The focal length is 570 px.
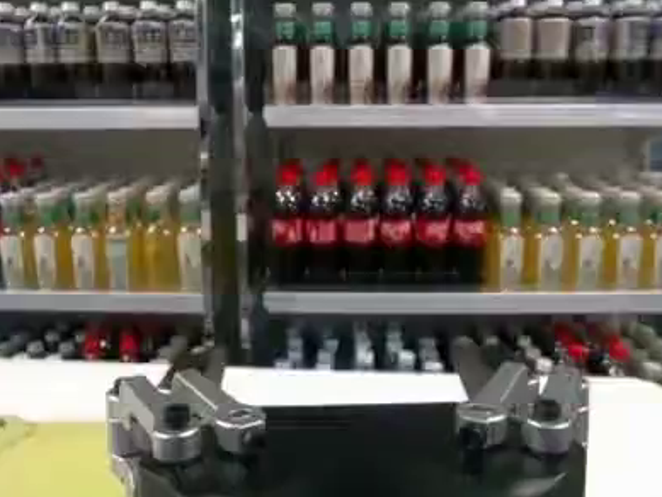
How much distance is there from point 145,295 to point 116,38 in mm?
503

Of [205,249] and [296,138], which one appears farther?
[296,138]

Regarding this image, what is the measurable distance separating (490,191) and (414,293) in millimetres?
272

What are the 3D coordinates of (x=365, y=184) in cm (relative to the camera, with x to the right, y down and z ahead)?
(6.6, -12.5, 110.0)

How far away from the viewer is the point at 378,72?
110.0 centimetres

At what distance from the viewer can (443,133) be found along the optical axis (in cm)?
134.3

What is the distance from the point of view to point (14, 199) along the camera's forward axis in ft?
3.653

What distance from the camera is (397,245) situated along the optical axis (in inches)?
43.17

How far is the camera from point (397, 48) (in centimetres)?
106.6

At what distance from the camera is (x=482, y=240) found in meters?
1.094

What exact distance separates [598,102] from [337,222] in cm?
54.2

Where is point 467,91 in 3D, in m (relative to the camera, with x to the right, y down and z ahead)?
(0.261, -0.302, 1.075)

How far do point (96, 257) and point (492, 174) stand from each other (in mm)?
920

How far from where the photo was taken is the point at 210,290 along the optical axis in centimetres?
101.1

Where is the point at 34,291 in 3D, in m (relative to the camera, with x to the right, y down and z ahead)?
(-0.590, 0.086, 1.119)

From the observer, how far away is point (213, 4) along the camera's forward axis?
0.937 metres

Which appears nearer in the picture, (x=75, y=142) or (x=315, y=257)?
(x=315, y=257)

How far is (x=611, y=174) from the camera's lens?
1375mm

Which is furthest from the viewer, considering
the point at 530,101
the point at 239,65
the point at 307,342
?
the point at 307,342

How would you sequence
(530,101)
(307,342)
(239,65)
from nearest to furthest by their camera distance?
(239,65) < (530,101) < (307,342)

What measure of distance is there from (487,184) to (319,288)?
1.360ft

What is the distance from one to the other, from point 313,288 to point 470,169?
15.78 inches

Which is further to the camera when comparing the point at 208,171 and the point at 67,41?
the point at 67,41
